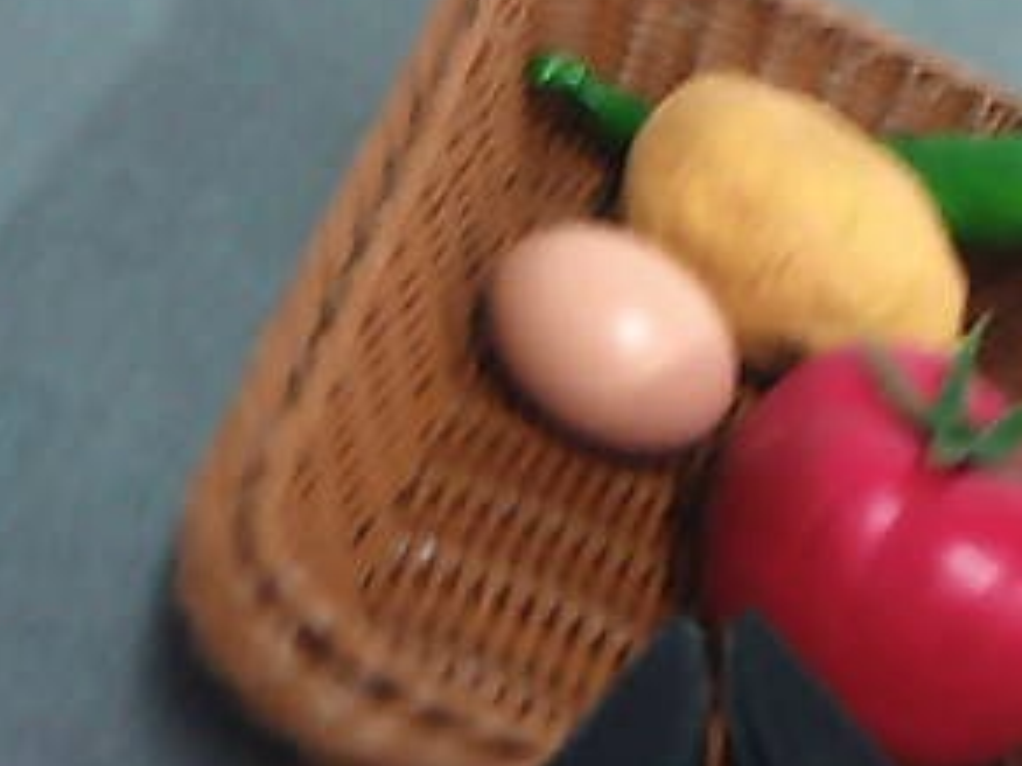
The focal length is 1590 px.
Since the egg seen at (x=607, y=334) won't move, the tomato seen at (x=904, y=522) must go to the left in the image to meet it.
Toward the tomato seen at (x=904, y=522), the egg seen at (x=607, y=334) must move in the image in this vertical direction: down.
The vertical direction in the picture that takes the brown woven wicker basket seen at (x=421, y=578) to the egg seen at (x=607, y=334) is up.
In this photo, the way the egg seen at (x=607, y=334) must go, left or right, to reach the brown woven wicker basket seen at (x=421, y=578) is left.
